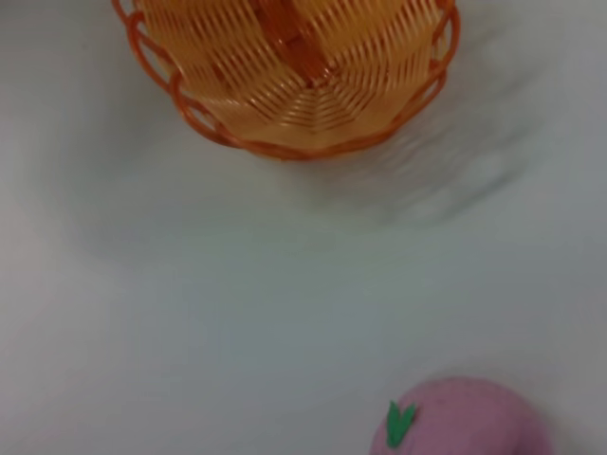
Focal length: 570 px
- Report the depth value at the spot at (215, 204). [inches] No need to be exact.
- roughly 10 in
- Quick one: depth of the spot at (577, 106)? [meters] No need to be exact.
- roughly 0.24 m
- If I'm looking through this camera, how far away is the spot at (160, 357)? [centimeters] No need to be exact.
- roughly 23 cm
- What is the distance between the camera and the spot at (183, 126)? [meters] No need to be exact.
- roughly 0.26 m
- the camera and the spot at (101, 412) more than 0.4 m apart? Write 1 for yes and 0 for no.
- 0
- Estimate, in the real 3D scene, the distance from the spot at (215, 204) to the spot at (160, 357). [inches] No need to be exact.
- roughly 3 in
